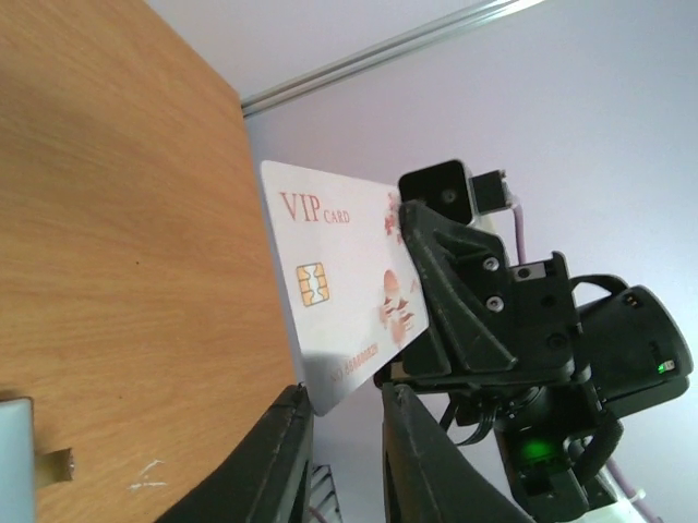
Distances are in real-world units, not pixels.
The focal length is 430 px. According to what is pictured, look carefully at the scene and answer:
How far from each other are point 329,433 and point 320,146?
1.784 ft

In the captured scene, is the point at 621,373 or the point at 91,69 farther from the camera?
the point at 91,69

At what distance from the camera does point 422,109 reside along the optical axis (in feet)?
2.628

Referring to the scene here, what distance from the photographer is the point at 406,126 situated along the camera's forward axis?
806 mm

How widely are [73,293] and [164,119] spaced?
30.7 centimetres

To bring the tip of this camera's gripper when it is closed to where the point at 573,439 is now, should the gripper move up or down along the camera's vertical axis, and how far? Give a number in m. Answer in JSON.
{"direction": "down", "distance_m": 0.081}

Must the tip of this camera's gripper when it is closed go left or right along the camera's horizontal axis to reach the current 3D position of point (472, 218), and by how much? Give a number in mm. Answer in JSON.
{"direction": "right", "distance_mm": 70}

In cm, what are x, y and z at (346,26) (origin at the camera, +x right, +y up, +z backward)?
(0.1, 41.4, -75.8)

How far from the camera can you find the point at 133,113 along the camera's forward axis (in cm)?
51.5

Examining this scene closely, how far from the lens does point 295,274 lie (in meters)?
0.089

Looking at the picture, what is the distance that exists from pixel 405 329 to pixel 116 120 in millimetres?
478

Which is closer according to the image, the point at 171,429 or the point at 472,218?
the point at 472,218

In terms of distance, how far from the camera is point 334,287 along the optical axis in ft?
0.336

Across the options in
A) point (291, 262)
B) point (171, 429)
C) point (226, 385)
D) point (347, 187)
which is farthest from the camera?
point (226, 385)

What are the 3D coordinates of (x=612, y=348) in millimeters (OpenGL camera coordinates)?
(155, -52, -245)

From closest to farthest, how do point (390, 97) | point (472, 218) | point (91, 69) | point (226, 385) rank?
1. point (472, 218)
2. point (91, 69)
3. point (226, 385)
4. point (390, 97)

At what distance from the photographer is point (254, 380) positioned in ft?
2.002

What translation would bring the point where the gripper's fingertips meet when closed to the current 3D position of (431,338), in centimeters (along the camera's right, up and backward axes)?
(3.5, 0.1, -8.1)

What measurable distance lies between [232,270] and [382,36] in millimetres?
524

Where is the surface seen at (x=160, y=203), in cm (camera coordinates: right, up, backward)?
(-22.4, 6.7, -51.6)

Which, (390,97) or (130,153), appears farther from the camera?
(390,97)

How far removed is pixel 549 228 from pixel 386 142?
329 mm

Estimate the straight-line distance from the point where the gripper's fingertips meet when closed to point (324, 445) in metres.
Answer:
0.735

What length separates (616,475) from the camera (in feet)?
1.052

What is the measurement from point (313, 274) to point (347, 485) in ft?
2.494

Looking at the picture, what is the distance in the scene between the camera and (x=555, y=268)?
0.206 metres

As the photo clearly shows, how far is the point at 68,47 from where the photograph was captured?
0.442m
